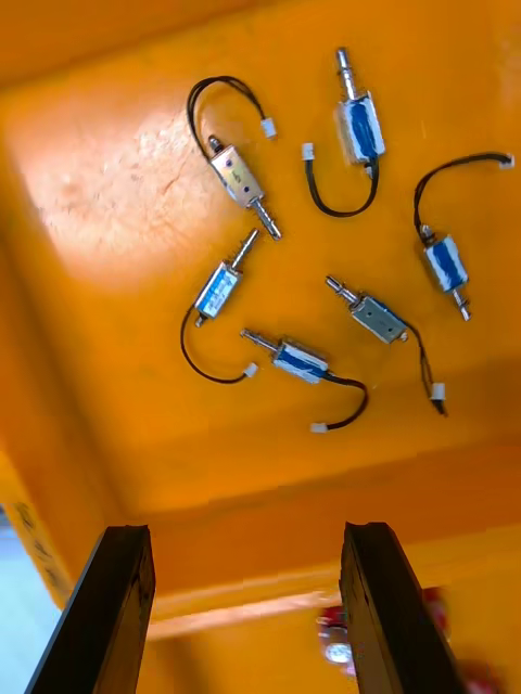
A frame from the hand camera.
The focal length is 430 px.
Need to know the nearer one: point 454,548 or point 492,587. Reply in plain English.
Answer: Looks like point 454,548.
How far away does point 289,518 sit from the point where this was shot? Roughly is fine. Reply in plain English.
Answer: The depth is 263mm.
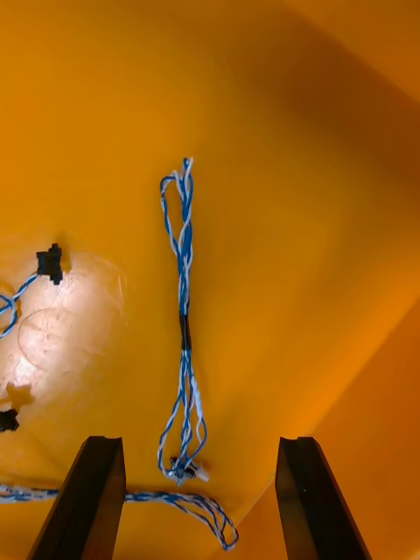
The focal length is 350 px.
How far away does point 402,421 sit from the point where this was shot? Roughly is fine. Reply in plain English.
Answer: The depth is 139mm.
